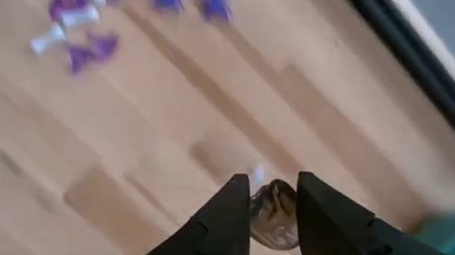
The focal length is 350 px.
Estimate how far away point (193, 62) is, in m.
0.274
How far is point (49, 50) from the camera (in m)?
0.254
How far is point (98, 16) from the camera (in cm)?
25.8
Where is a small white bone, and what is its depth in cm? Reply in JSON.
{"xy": [49, 40], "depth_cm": 25.4}
